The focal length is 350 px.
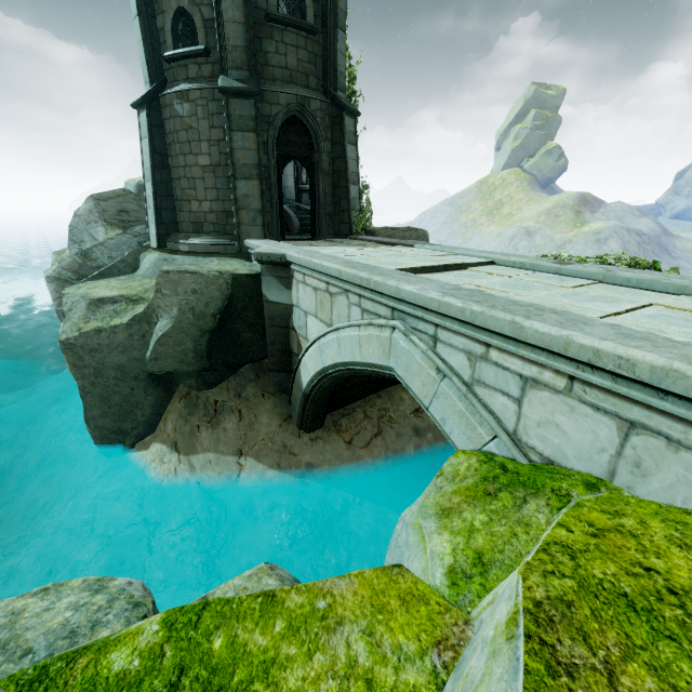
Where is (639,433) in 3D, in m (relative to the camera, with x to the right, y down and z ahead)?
(2.10, 0.62, 2.47)

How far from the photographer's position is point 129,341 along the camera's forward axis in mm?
8633

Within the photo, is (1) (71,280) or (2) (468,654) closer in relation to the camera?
(2) (468,654)

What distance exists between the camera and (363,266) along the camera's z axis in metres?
5.61

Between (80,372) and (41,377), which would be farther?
(41,377)

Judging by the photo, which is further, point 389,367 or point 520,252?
point 520,252

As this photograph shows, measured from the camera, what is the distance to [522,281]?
5.58 m

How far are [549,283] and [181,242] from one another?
10.3m

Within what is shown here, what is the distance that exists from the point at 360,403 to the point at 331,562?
12.8 feet

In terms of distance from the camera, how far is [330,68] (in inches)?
412

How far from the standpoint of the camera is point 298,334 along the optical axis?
7977 mm

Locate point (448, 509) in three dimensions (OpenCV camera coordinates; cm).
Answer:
(93, 149, 314)

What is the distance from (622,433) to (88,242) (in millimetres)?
16638

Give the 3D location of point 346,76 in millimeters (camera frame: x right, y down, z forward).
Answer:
(18, -8784, 11266)

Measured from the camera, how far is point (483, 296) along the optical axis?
147 inches

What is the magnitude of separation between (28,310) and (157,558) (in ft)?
202

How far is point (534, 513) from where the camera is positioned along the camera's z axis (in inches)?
107

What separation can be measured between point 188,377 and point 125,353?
5.51ft

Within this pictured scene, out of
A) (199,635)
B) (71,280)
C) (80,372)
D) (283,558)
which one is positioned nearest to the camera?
(199,635)

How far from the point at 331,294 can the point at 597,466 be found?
15.0ft

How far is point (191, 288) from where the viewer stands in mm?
8055

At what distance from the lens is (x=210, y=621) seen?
1.61 m

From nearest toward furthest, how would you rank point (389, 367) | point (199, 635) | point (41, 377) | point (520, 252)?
point (199, 635)
point (389, 367)
point (41, 377)
point (520, 252)
